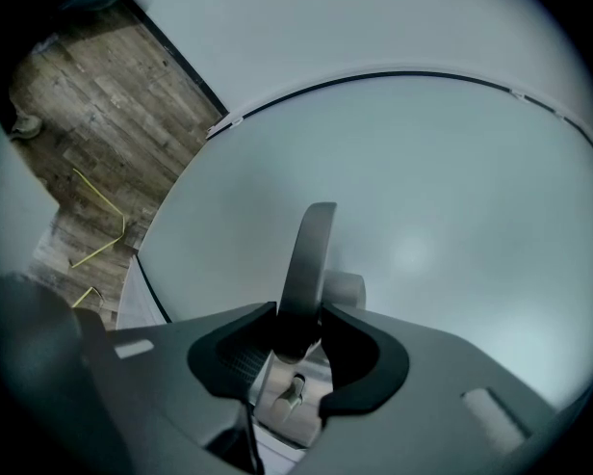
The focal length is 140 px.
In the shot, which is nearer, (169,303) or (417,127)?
(417,127)

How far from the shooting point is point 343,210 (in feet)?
0.602

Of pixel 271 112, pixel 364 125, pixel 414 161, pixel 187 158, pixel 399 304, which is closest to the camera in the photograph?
pixel 399 304

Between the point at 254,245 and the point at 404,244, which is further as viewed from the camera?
the point at 254,245

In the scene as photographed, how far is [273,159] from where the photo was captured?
0.298 meters

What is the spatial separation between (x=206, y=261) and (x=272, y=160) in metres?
0.253

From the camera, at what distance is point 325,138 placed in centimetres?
26.2

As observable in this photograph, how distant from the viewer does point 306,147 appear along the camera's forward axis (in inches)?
10.63

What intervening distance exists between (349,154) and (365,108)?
190mm

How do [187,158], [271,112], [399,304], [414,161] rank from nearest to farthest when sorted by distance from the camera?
[399,304] → [414,161] → [271,112] → [187,158]

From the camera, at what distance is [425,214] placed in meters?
0.137

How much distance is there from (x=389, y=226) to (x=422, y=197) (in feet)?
0.209

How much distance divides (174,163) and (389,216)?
1057 millimetres

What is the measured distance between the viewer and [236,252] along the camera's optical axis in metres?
0.232

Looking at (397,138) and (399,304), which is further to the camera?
(397,138)

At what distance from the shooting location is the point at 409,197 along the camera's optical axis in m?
0.153

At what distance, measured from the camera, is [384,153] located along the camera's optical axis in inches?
7.54

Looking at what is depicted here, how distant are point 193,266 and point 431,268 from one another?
0.394 metres

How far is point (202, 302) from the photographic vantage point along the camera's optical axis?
0.223 meters

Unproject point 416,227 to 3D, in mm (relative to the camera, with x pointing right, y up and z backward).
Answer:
(136, 11, -137)

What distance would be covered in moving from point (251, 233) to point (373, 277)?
0.189 meters

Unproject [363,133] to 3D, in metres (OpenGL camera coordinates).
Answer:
(0.127, 0.199, -0.227)

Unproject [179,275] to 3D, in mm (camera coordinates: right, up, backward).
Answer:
(-277, -90, -287)
